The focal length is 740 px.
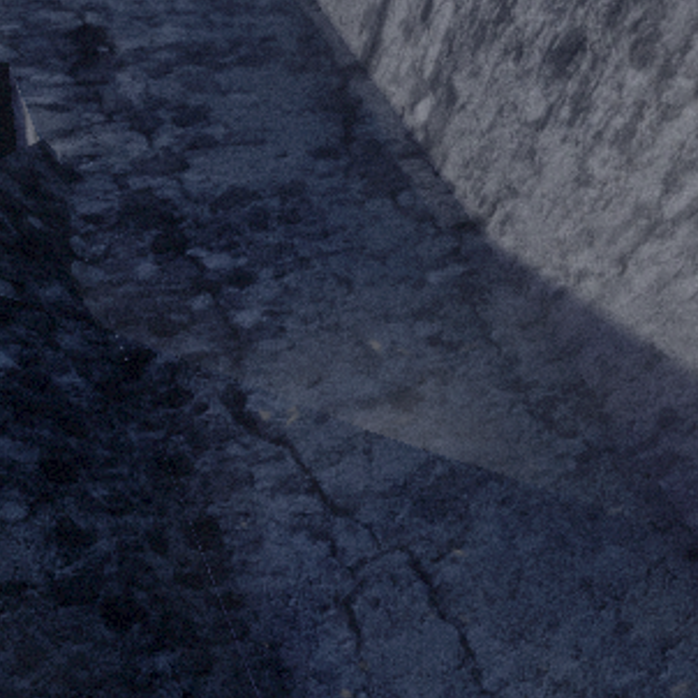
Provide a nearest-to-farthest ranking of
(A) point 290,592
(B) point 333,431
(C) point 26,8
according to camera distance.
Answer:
(A) point 290,592 → (B) point 333,431 → (C) point 26,8

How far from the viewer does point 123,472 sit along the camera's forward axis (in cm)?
302

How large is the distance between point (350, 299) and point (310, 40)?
93.9 inches

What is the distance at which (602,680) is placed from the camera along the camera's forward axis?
3329 mm

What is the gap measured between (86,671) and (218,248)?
258 cm

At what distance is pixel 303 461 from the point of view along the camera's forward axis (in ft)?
11.7

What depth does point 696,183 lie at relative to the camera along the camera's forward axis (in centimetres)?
369

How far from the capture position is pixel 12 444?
2622 mm

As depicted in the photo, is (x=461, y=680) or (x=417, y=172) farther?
(x=417, y=172)

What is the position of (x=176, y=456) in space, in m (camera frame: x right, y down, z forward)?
(-0.82, 0.51, 3.36)

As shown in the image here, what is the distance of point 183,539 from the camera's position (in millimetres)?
3085

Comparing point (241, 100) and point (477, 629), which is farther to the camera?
point (241, 100)

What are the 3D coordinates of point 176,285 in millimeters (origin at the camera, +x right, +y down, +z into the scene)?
(-946, -325, 3984)

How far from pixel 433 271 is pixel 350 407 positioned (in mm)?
1170

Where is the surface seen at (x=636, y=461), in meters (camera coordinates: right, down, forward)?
(1.50, 0.63, 4.16)

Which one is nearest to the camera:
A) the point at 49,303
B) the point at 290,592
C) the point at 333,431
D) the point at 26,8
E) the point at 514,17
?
the point at 290,592

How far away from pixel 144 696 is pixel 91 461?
100 centimetres

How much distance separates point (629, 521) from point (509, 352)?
1105mm

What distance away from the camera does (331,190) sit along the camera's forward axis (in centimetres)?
480

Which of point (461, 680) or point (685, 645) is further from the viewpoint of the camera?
point (685, 645)

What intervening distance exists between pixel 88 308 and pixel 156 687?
199cm

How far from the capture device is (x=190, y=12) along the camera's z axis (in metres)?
5.50

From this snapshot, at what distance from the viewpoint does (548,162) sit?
4375mm
